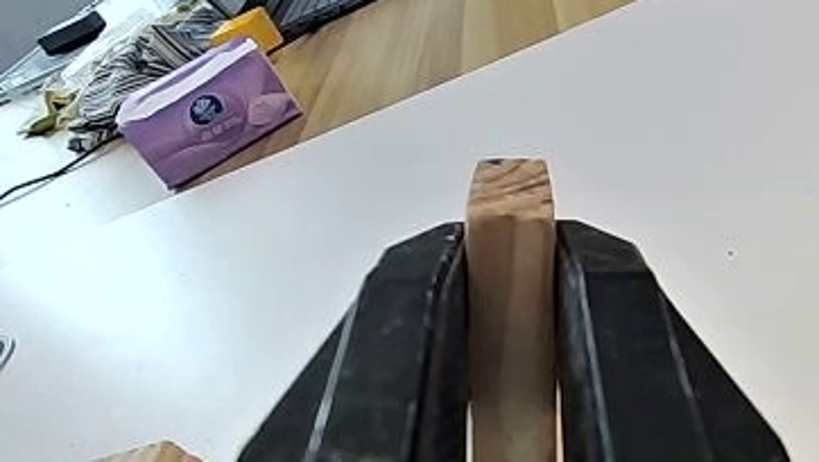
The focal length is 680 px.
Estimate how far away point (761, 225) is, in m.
0.249
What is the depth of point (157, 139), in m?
0.541
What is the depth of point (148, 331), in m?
0.379
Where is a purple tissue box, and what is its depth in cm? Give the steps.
Location: (227, 98)
Endpoints: (138, 151), (272, 70)
Span in pixels = sqrt((272 - 138)^2 + (151 - 70)^2) = 157 px
True span ≈ 12.1 cm
Depth = focal length * true span / span in pixels = 680 * 12.1 / 157 = 52.4 cm
